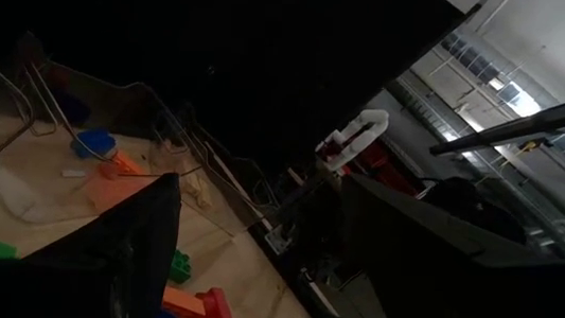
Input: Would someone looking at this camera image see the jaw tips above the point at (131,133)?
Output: no
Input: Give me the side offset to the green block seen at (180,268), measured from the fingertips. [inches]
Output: left: 3.1 inches
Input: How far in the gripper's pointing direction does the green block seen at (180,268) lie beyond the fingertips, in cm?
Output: 25.1 centimetres
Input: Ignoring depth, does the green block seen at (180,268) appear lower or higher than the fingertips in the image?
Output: lower
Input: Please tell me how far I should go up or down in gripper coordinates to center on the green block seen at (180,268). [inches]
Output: down: 10.1 inches
